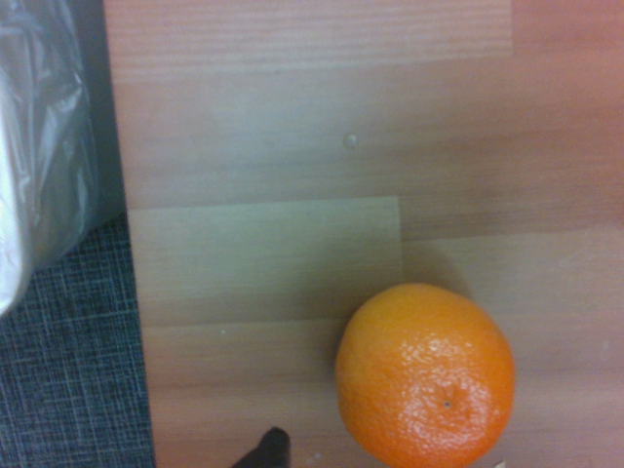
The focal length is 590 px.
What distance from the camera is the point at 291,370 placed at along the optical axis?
0.688 feet

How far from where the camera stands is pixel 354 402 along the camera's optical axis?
168 mm

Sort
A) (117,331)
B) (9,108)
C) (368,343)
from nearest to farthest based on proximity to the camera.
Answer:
(368,343) < (9,108) < (117,331)

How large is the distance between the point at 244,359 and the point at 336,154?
0.079 m

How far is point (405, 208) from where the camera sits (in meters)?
0.201

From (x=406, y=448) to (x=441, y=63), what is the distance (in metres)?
0.120

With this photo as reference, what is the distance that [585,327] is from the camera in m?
0.202

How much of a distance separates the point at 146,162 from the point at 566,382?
16.3 centimetres

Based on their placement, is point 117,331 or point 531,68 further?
point 117,331

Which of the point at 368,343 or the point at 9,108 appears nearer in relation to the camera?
the point at 368,343

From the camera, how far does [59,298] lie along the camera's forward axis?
2.435ft

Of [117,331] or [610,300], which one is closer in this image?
[610,300]

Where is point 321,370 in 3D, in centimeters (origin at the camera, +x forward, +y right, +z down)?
(21.0, 0.3, 4.9)

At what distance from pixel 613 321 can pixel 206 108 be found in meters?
0.155

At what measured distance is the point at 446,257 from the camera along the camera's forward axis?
203mm

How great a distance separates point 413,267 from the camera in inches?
8.05

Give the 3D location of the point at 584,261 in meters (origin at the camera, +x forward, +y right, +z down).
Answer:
(0.199, 0.091, 0.009)

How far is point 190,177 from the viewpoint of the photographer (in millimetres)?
204

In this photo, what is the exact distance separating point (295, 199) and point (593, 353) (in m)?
0.114

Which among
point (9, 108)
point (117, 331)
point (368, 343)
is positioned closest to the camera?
point (368, 343)

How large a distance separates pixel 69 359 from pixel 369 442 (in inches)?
26.51

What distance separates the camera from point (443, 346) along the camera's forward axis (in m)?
0.163

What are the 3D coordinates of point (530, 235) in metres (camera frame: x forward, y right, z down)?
(0.199, 0.073, 0.000)
